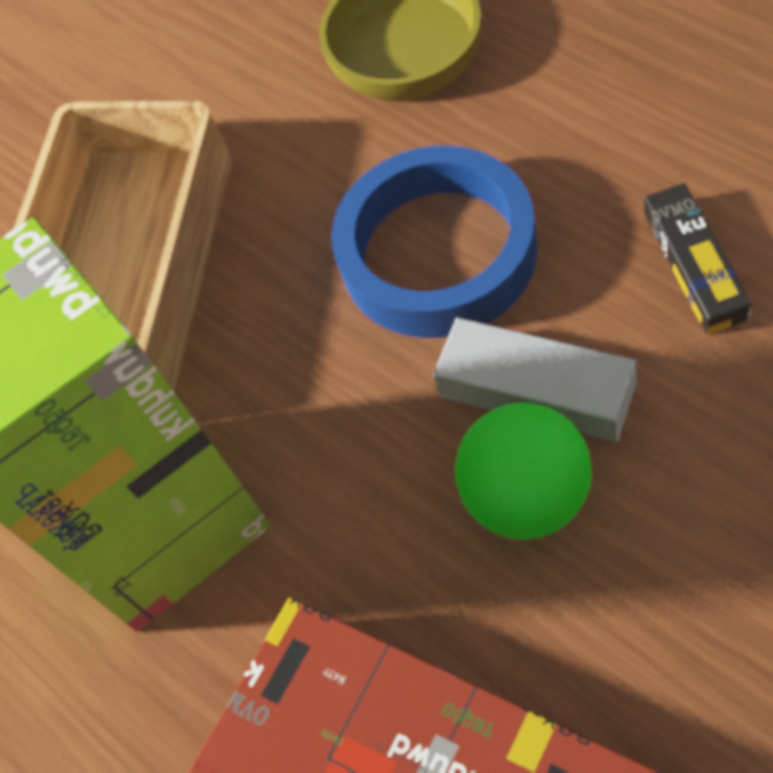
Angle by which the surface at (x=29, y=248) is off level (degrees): 0 deg
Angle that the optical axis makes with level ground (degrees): 59 deg
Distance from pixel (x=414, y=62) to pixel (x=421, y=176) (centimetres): 9 centimetres
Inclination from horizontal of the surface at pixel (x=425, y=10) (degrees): 0 deg
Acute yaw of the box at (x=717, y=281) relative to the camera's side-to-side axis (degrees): 74 deg
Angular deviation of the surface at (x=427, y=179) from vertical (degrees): 0 deg
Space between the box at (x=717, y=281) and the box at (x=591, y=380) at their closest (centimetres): 4 centimetres
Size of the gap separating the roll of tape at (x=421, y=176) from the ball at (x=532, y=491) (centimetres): 6 centimetres
